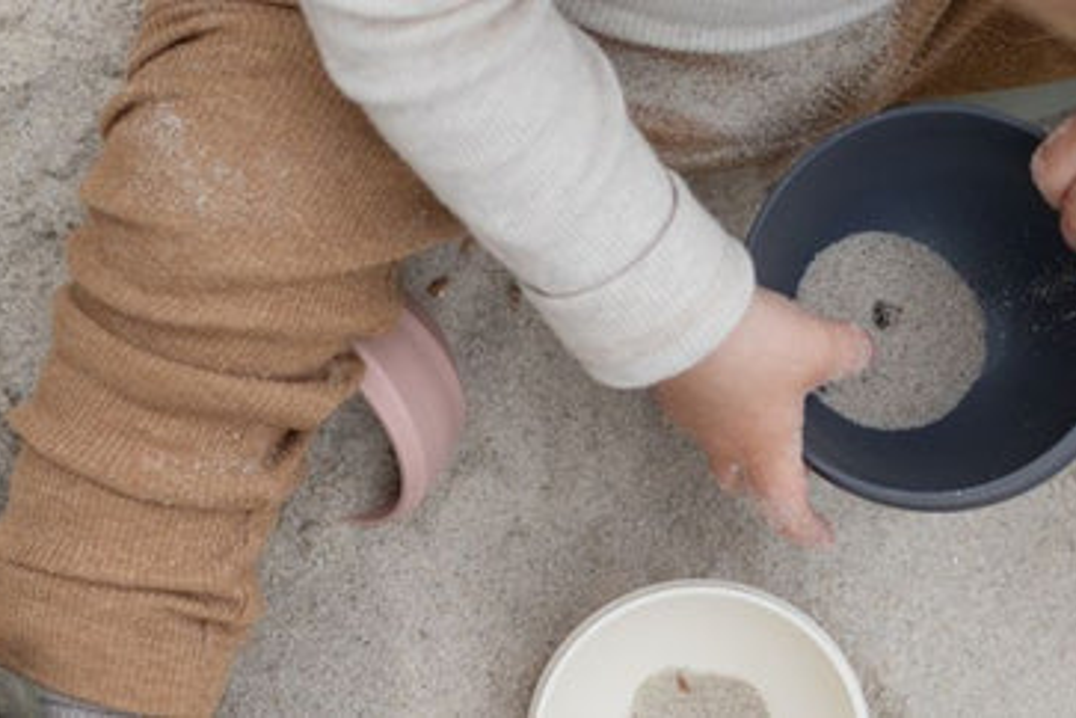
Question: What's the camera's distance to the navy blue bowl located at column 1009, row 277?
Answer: In camera coordinates, the navy blue bowl located at column 1009, row 277 has a depth of 89.1 centimeters.

